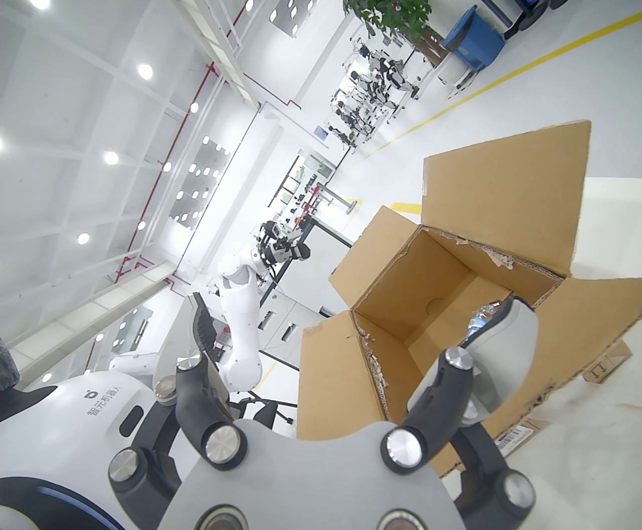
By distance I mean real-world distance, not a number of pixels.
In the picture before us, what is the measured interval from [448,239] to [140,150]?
529.2cm

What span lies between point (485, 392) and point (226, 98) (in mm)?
6509

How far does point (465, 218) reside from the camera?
329 mm

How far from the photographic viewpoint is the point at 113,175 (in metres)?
3.824

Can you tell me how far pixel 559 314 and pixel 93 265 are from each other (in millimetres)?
5837

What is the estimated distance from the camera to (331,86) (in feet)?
15.892

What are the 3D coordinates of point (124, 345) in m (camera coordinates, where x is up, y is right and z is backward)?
(-1.793, -4.374, -5.456)

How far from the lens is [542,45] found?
5.692 ft

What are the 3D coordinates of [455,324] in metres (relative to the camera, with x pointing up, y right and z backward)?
(-0.114, 0.267, -0.472)

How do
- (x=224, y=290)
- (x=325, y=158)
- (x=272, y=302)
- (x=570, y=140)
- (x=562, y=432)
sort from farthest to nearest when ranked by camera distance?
(x=325, y=158), (x=272, y=302), (x=224, y=290), (x=562, y=432), (x=570, y=140)

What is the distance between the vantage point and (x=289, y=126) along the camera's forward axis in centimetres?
523.7

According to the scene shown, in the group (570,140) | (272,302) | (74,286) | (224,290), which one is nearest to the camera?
(570,140)

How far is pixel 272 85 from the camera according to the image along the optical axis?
4.912m

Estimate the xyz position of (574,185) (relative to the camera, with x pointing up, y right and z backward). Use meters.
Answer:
(0.062, 0.196, -0.173)

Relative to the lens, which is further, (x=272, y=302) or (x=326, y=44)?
(x=326, y=44)

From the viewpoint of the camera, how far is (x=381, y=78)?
13.295 feet

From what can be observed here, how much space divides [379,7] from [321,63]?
8.754 ft

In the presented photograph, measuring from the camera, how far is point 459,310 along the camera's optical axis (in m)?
0.480

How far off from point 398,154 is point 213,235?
4512mm

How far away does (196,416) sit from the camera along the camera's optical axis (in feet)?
0.223

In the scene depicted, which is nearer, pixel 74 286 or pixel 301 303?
pixel 301 303

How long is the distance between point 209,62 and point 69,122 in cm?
287.3

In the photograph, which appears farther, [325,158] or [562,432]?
[325,158]
